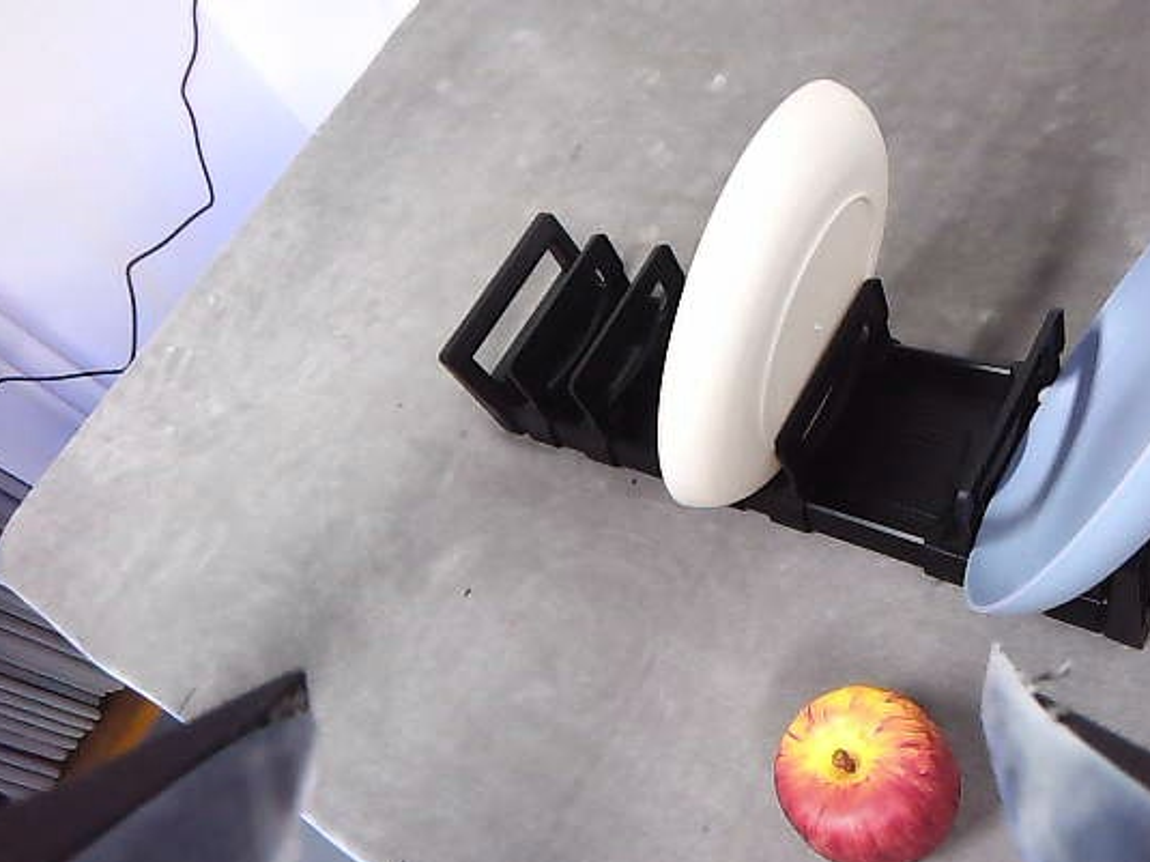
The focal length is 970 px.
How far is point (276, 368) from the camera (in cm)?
77.8
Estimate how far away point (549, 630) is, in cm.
54.6
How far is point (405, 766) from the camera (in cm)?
53.9
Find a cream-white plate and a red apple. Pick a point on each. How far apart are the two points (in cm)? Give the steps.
Cream-white plate: at (772, 291), depth ≈ 37.2 cm
Red apple: at (869, 777), depth ≈ 37.5 cm
Difference in the image plane ≈ 19.1 cm
Depth difference = 37.5 - 37.2 = 0.3 cm
Total distance = √(difference in the image plane² + depth difference²) = √(19.1² + 0.3²) = 19.1 cm
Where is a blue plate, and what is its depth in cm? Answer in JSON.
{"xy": [1138, 411], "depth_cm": 41.0}
